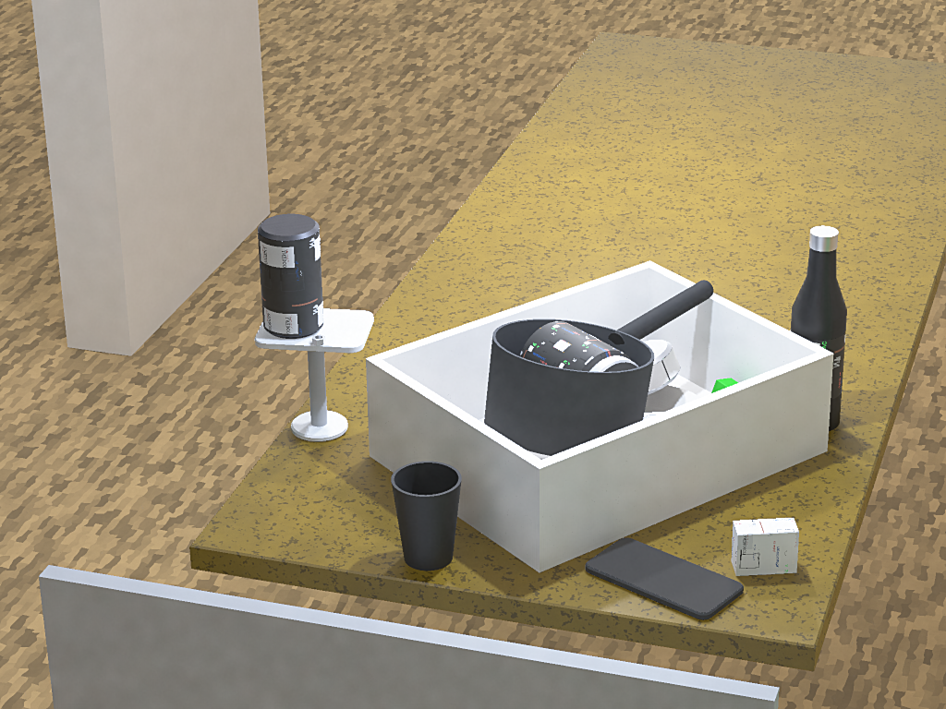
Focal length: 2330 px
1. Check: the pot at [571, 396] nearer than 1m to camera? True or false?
false
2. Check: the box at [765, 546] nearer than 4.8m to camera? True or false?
true
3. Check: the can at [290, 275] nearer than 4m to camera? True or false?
true
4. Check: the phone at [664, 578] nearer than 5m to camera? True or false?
true
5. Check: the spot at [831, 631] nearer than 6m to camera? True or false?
true
